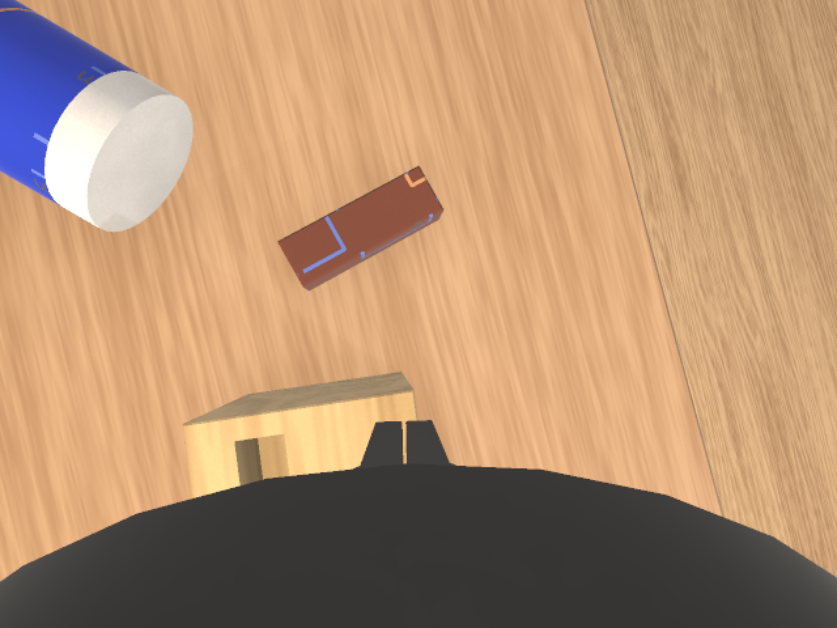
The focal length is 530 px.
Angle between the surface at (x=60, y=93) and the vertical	80 degrees
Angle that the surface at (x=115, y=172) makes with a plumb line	0 degrees
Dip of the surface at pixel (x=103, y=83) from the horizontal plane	34 degrees
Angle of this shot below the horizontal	85 degrees
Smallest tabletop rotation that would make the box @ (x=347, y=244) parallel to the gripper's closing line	28 degrees
